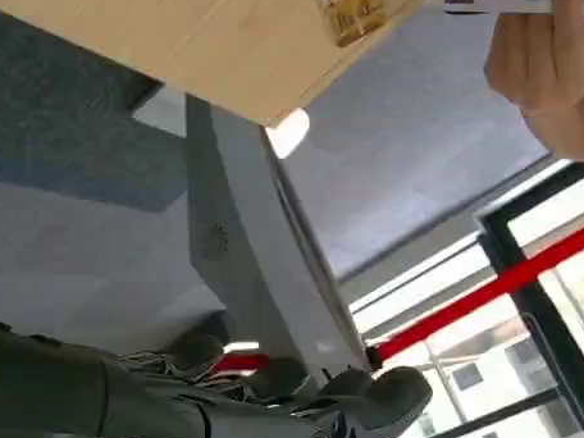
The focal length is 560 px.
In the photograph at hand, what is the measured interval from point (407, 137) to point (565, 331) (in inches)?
58.15

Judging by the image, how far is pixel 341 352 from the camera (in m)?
1.270

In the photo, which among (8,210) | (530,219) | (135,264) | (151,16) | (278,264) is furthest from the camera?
(530,219)

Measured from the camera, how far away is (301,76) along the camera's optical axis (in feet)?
1.891

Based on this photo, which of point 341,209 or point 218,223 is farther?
point 341,209

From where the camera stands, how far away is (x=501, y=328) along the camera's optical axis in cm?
332.0

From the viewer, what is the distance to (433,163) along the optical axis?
2.644 m

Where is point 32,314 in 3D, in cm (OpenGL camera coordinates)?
(-119.4, -44.0, -249.9)

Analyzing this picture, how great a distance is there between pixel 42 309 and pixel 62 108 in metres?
1.329

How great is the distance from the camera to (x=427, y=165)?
8.665 ft

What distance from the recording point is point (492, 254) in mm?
3335

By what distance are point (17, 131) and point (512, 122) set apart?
6.740 ft

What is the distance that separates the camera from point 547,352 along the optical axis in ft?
9.709

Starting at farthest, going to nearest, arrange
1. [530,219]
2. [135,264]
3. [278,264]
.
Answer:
[530,219]
[135,264]
[278,264]

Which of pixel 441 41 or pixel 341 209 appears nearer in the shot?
pixel 441 41

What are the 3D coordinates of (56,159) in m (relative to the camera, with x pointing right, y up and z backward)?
(-0.716, 0.181, -1.679)

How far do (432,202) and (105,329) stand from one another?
190.8 cm

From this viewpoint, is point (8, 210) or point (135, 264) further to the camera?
point (135, 264)

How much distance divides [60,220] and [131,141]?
0.460 m

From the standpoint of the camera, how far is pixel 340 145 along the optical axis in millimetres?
2221

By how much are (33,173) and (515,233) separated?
2.812 meters

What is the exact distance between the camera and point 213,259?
1357mm

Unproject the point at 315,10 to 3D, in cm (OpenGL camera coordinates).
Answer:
(2.1, 18.7, -50.9)
